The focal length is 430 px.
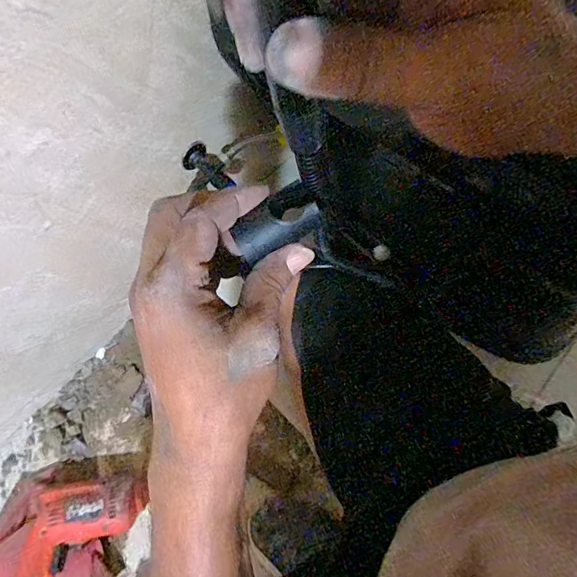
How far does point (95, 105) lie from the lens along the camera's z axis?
47.0 cm

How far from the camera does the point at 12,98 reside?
0.399 meters

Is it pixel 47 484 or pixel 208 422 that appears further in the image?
pixel 47 484

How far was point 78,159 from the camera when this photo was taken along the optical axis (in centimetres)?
50.4

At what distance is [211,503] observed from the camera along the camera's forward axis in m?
0.217

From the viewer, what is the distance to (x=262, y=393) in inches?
8.93

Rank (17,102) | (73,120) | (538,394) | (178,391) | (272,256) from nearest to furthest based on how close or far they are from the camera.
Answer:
(178,391) < (272,256) < (17,102) < (73,120) < (538,394)

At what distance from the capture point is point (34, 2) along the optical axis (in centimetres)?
35.9

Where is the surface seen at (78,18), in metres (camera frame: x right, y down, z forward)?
(-0.208, -0.265, 0.398)

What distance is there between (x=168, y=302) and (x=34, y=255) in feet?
1.489

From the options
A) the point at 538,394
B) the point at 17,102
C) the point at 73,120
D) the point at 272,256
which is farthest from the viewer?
the point at 538,394

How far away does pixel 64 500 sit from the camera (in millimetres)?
667

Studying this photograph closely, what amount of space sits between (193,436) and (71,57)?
406 millimetres

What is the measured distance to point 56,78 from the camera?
417mm

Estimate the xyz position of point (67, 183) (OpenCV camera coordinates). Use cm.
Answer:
(-27.7, -13.1, 51.6)

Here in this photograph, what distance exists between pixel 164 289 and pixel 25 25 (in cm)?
34.2

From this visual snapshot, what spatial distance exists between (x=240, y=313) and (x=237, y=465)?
0.253 feet

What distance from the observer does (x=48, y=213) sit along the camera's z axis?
1.713ft

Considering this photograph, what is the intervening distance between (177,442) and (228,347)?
0.176ft

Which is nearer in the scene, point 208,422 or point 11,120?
point 208,422

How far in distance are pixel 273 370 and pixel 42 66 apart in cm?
39.0

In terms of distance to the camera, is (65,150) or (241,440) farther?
(65,150)

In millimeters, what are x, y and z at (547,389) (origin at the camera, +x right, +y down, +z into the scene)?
(390, 151, 690)
